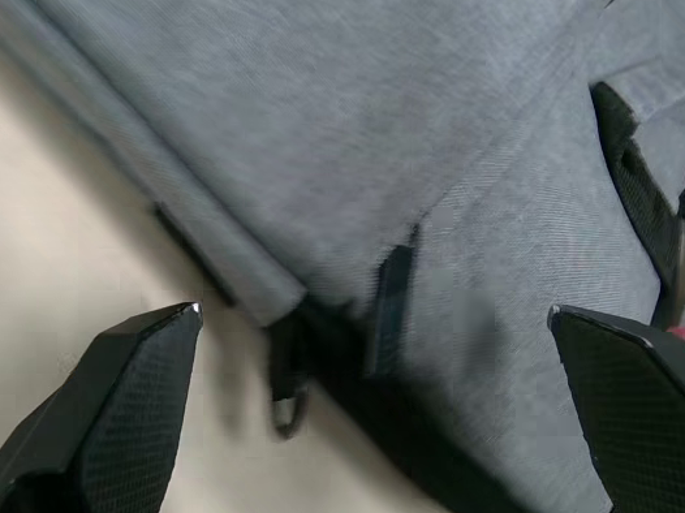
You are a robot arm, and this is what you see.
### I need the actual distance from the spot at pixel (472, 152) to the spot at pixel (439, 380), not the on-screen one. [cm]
The real-world distance between the spot at pixel (472, 152) and the spot at pixel (439, 380) is approximately 5.4 centimetres.

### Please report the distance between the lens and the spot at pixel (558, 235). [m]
In camera coordinates, the spot at pixel (558, 235) has a depth of 0.131 metres.

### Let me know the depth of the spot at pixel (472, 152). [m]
The spot at pixel (472, 152) has a depth from the camera of 0.123 metres.

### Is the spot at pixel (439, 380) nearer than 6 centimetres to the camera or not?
No.

